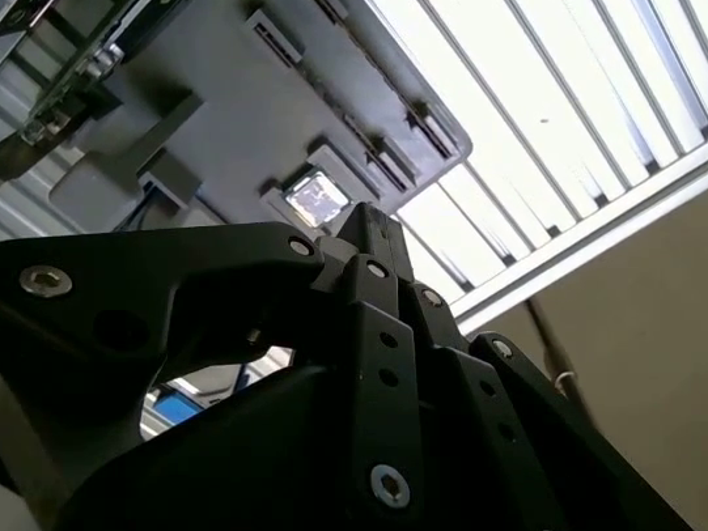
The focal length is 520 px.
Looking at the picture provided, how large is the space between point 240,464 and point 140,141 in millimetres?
223

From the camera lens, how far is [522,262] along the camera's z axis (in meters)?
0.405

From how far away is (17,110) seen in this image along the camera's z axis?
1.123ft

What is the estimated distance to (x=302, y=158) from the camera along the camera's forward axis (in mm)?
351

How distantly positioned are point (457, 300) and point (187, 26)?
28.0cm

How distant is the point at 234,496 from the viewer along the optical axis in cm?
6.2

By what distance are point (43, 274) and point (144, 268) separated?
0.049ft

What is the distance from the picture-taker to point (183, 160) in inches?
13.89

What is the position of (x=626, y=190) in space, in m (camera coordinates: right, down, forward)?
(0.198, -0.055, 0.372)

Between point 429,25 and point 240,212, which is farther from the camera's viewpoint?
point 240,212

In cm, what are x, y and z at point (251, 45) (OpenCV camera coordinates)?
(-6.3, -13.5, 31.1)

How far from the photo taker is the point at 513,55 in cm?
32.2

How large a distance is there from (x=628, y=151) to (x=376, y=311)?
0.330 metres

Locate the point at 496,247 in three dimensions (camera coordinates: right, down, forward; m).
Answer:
(0.110, -0.014, 0.399)

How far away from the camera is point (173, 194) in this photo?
327 mm

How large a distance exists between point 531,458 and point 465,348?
0.035 meters

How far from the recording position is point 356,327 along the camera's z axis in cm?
9.2

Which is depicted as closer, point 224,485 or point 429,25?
point 224,485

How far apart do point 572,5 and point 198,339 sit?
1.027ft

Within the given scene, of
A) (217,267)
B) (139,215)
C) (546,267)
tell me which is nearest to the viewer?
(217,267)

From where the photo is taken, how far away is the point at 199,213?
356 millimetres

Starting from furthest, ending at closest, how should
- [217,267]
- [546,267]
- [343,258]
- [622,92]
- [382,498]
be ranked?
[546,267] > [622,92] > [343,258] > [217,267] > [382,498]

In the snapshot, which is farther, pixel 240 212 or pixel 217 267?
pixel 240 212
